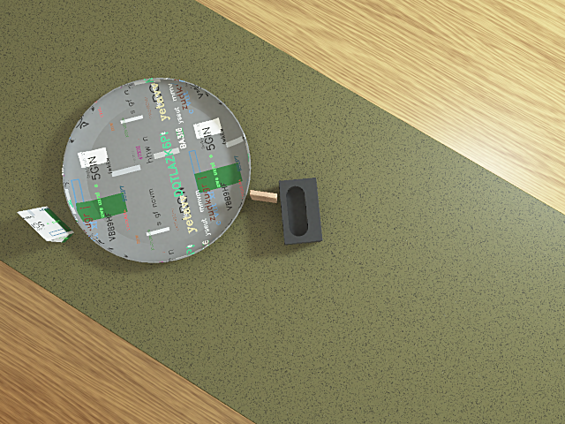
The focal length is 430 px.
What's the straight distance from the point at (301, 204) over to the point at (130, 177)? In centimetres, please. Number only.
26.4

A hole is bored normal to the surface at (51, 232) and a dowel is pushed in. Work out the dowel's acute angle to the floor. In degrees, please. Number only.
22

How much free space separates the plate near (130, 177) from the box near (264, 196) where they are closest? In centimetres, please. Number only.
0.6

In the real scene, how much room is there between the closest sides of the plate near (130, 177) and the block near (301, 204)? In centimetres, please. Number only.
4.2

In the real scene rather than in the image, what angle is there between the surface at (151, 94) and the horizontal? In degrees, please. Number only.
22

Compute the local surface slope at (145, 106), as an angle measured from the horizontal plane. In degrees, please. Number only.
1

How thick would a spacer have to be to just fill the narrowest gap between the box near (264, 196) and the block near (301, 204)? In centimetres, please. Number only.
0.4

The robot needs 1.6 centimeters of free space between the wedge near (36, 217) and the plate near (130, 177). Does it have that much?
yes

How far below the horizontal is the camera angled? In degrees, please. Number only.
83

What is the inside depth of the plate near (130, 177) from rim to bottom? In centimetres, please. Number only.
2.0

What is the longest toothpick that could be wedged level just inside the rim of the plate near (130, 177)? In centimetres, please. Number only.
27.5

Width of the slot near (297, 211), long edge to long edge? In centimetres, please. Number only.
2.7

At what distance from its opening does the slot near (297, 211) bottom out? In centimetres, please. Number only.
1.4

